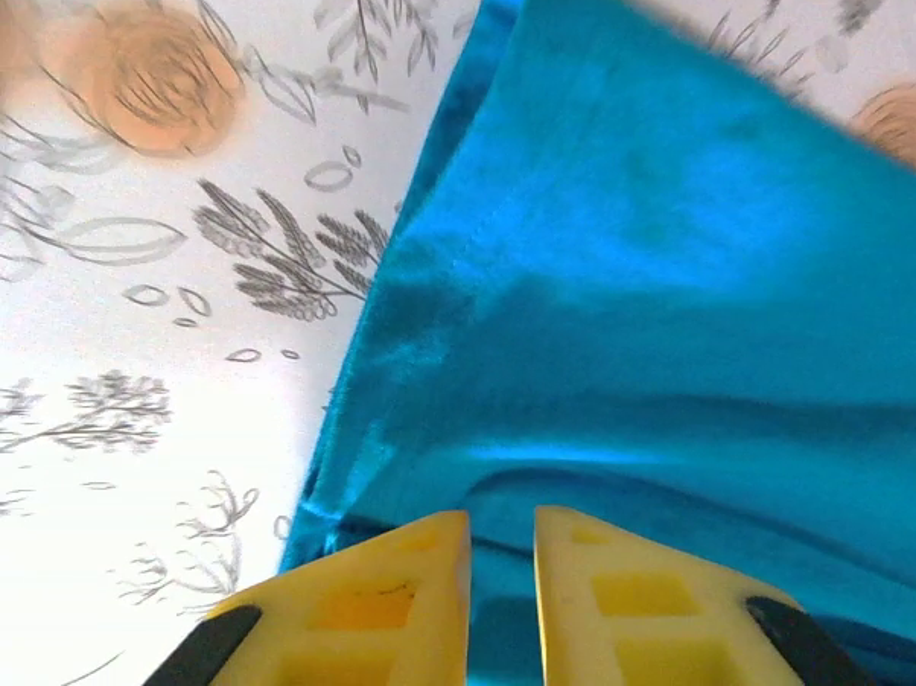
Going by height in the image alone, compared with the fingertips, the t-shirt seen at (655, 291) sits higher.
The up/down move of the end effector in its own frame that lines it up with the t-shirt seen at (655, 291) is 18 mm up.
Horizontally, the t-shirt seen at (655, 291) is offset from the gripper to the right.
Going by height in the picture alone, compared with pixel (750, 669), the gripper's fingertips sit higher.
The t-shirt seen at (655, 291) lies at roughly 138 mm from the camera.
